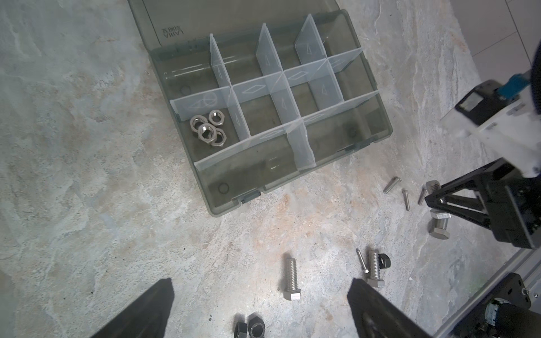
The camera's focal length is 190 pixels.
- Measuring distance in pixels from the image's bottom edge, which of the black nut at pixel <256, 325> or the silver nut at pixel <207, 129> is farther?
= the silver nut
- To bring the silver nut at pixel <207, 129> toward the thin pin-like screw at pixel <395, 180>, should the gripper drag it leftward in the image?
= no
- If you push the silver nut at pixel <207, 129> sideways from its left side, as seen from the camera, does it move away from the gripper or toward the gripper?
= toward the gripper
